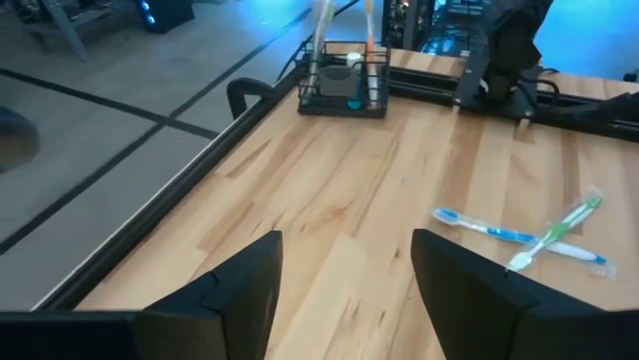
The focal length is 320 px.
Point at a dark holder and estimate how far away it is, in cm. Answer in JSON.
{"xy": [333, 90], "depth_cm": 50.4}
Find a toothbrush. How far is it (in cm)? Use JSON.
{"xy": [444, 214], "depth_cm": 39.3}
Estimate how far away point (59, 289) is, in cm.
35.1
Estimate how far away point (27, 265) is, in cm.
138.1
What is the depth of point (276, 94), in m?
0.597
